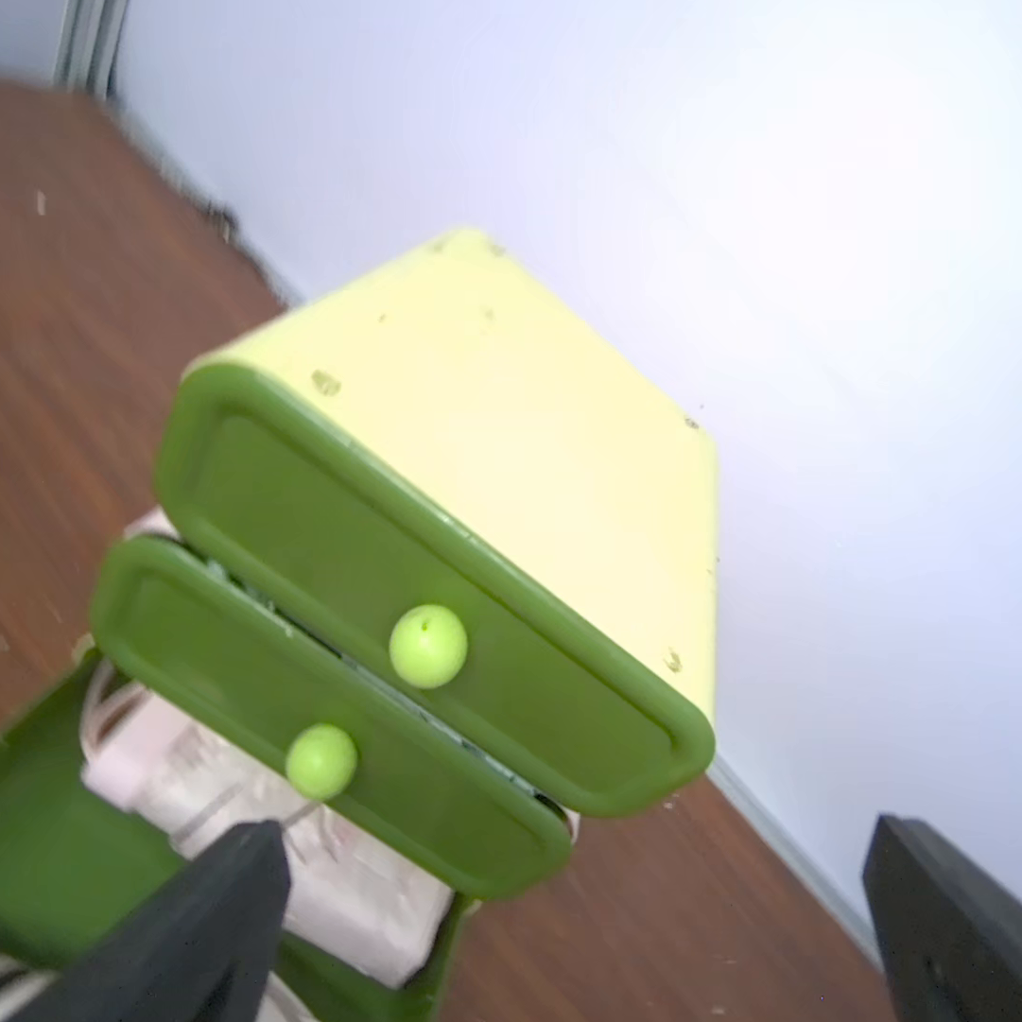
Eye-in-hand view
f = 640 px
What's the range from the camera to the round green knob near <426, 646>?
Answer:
198 mm
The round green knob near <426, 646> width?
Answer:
25 mm
